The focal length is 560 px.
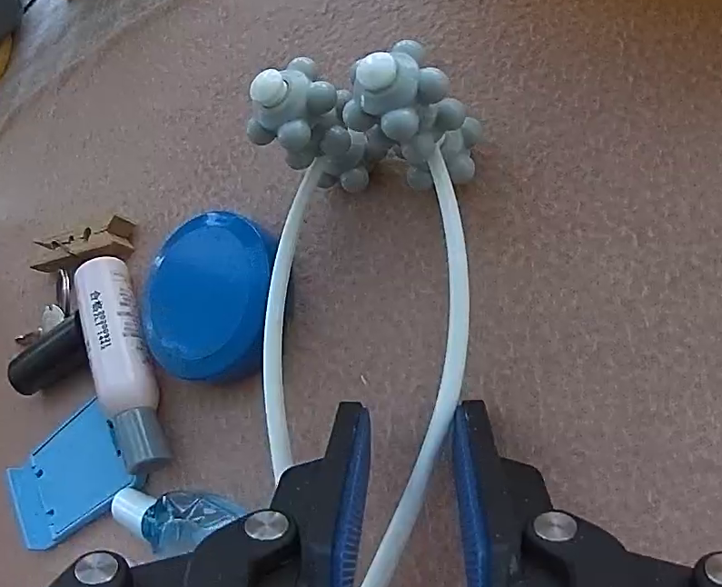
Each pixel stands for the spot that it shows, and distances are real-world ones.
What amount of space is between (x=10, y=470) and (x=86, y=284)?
94 mm

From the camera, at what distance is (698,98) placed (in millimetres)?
118

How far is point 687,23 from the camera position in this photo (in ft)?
0.404

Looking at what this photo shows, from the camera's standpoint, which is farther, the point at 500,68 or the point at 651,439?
the point at 500,68

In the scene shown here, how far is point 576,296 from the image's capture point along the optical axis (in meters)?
0.122

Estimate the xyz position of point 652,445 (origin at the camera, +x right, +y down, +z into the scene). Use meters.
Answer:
(0.062, 0.034, 0.107)

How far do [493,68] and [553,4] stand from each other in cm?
2.9

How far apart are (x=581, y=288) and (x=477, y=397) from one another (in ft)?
0.115

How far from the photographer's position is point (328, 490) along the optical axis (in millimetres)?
90

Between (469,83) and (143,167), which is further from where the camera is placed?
(143,167)

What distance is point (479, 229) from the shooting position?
137 mm

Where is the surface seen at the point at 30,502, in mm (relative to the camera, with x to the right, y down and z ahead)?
(-134, 83, 186)

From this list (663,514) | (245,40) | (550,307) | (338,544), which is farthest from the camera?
(245,40)

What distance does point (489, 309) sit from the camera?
0.430 ft

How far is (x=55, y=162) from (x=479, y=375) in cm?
22.1

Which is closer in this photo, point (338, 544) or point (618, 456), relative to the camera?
point (338, 544)

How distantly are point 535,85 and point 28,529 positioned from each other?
23.8cm

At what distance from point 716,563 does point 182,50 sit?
24.2 cm

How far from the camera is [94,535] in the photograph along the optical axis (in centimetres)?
17.2

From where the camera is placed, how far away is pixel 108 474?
0.168m

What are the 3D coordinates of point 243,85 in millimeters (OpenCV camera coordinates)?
(-43, -73, 188)

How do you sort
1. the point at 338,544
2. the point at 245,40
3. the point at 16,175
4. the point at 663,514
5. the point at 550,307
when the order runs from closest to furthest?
the point at 338,544 < the point at 663,514 < the point at 550,307 < the point at 245,40 < the point at 16,175

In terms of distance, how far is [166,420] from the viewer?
0.167m
